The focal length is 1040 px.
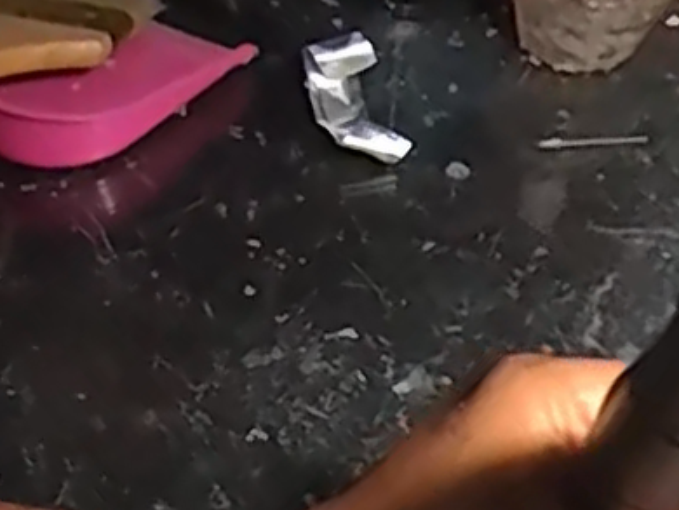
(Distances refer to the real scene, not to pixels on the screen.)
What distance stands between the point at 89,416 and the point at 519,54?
0.295 m

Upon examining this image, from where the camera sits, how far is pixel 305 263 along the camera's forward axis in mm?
439

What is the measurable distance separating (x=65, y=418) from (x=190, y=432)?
47mm

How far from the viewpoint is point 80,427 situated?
370 millimetres

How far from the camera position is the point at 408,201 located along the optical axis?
47.2 centimetres

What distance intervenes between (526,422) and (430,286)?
0.184 meters

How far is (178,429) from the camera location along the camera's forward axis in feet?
1.217

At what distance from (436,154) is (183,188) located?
0.380 ft

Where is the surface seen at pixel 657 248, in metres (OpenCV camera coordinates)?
(0.127, -0.002, 0.453)

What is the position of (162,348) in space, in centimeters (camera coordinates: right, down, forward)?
(-6.8, 3.6, 39.8)

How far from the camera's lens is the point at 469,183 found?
476 mm

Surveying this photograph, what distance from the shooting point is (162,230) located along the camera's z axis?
0.449 m

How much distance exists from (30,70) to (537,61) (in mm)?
247

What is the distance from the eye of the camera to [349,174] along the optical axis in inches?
18.86

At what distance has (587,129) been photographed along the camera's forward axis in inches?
19.87

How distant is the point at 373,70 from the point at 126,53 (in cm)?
12.4

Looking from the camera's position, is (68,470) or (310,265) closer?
(68,470)

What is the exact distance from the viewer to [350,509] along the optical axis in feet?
0.837

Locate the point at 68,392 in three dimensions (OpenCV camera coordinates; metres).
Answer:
(-0.101, 0.052, 0.381)
